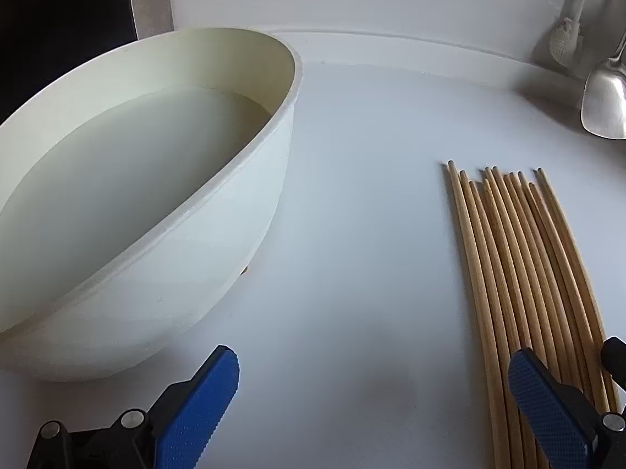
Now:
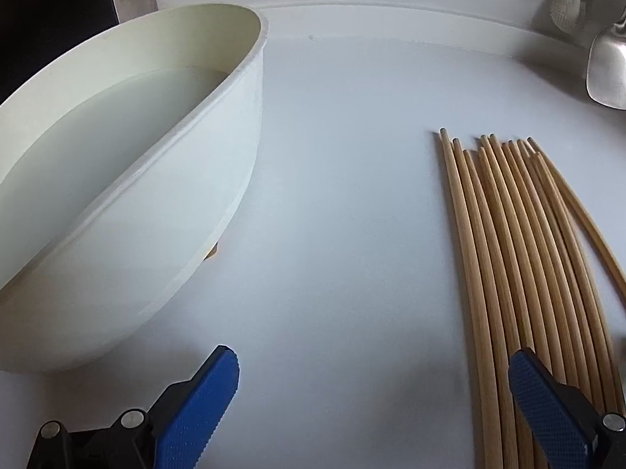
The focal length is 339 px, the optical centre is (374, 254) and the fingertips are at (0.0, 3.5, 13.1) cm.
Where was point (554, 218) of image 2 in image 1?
[549, 244]
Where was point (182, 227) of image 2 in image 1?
[229, 247]
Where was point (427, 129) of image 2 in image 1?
[436, 161]
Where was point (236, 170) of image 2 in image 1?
[272, 196]
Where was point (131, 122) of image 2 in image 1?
[155, 139]
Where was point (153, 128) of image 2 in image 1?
[179, 147]
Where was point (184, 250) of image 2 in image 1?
[226, 267]
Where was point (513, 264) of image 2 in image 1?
[515, 285]
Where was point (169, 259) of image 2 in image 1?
[214, 275]
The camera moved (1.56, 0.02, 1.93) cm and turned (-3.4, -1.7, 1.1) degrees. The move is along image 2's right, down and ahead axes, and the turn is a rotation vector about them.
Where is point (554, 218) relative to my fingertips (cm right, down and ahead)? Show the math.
Match in image 1: (549, 244)
Lens distortion: too large to triangulate
Depth ≈ 18.3 cm
Right of the camera ≈ 10.9 cm
Down from the camera ≈ -2.2 cm
From the fingertips = (right, down, depth) − fingertips = (10.9, -2.2, 18.3) − (0.0, 3.5, 13.1) = (10.9, -5.7, 5.2) cm
Between the fingers? no
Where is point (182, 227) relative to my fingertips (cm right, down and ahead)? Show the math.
Match in image 1: (229, 247)
Lens distortion: too large to triangulate
Depth ≈ 11.2 cm
Right of the camera ≈ -7.2 cm
Down from the camera ≈ -1.0 cm
From the fingertips = (right, down, depth) − fingertips = (-7.2, -1.0, 11.2) − (0.0, 3.5, 13.1) = (-7.2, -4.5, -1.9) cm
Between the fingers? no
